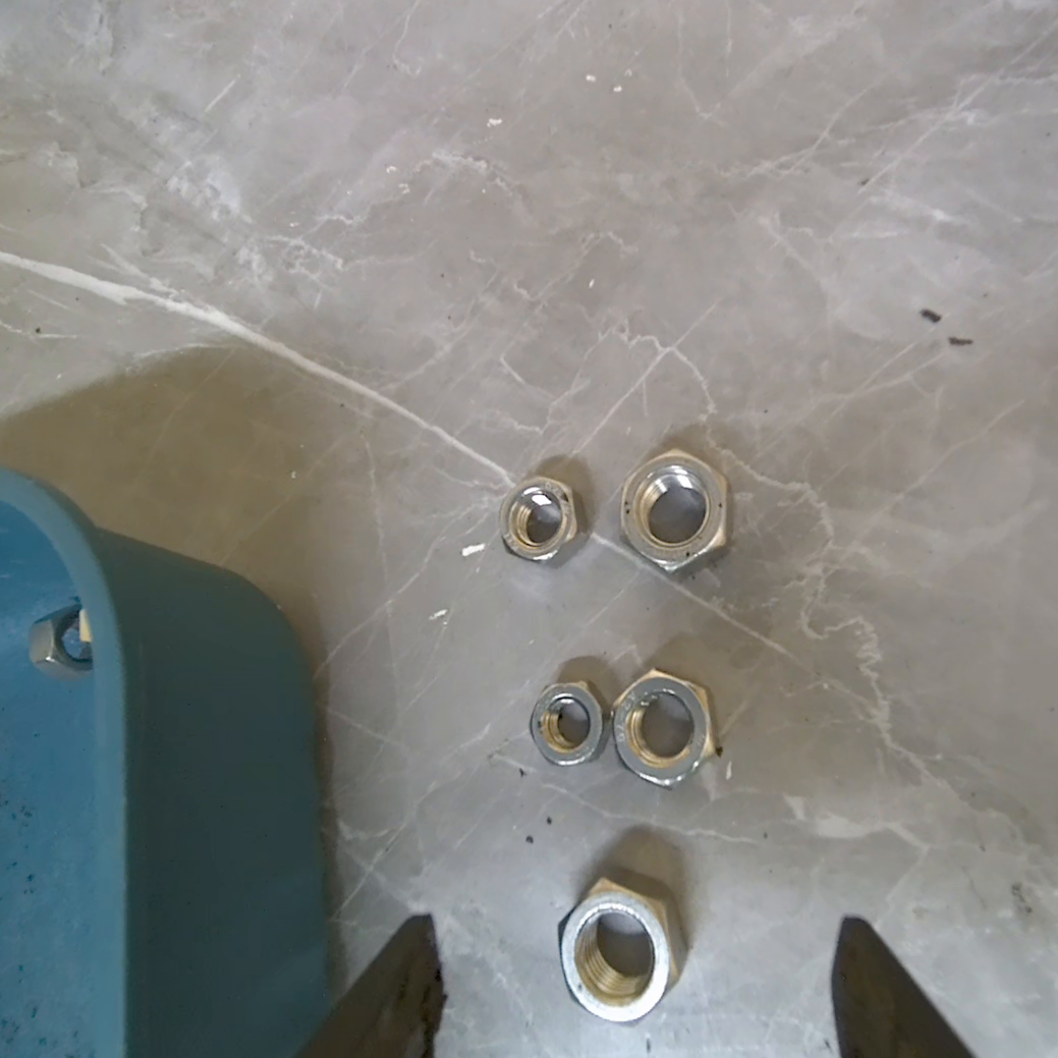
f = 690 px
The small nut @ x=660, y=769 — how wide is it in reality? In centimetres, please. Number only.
2.3
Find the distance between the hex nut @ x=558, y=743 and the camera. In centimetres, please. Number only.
15.7
